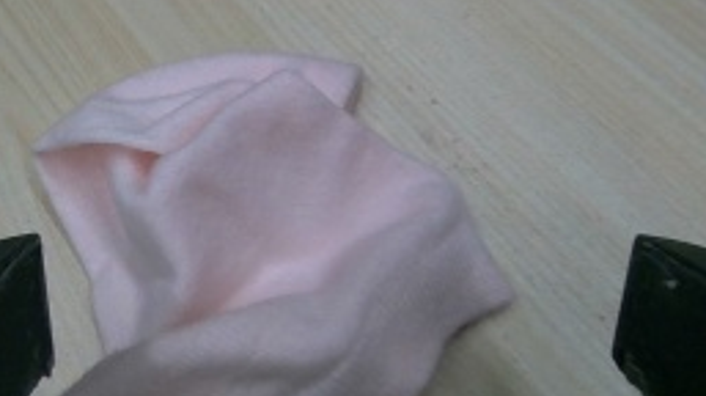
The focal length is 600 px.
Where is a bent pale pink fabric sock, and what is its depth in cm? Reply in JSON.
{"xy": [287, 257], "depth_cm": 12.7}
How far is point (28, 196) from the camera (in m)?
0.149
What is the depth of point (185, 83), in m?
0.147
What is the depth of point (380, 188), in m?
0.130
